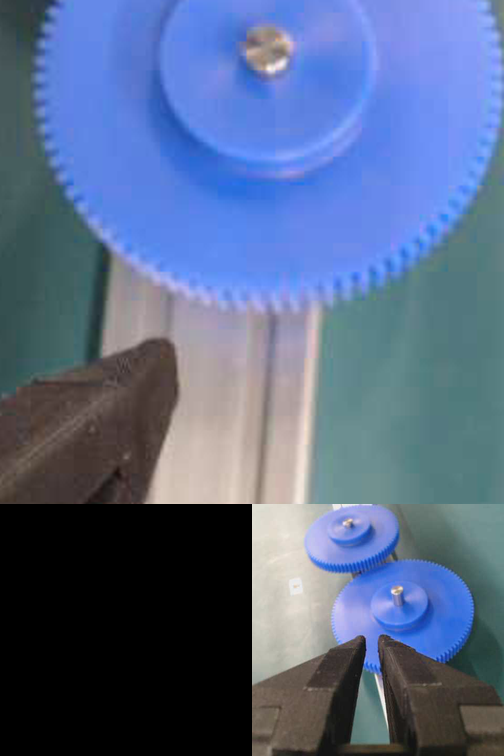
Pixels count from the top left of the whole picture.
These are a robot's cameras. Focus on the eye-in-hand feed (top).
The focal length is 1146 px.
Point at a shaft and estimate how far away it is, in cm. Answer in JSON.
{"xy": [267, 47], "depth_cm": 28.7}
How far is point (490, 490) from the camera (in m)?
0.344
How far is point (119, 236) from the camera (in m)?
0.292
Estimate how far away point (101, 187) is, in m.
0.293
